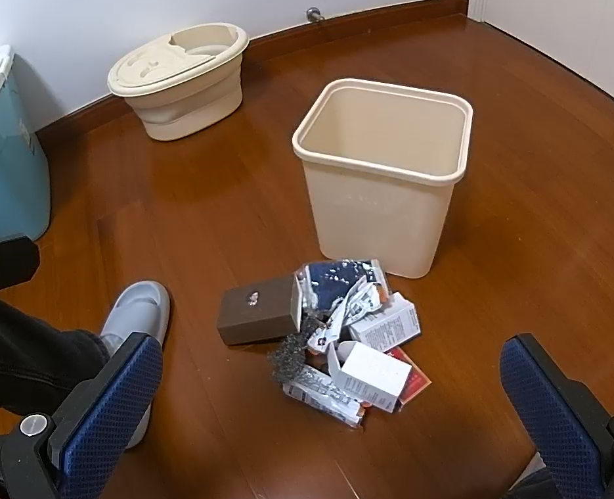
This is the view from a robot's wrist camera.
Operator: Under 400 millimetres from the camera, the surface at (551, 114)?
Robot: no
Operator: Under 1200 millimetres from the camera, the surface at (41, 313)?
Robot: yes
Operator: Under 2000 millimetres from the camera, the surface at (420, 304)?
Robot: yes
Operator: Under 300 millimetres from the camera, the surface at (50, 283)?
Robot: no
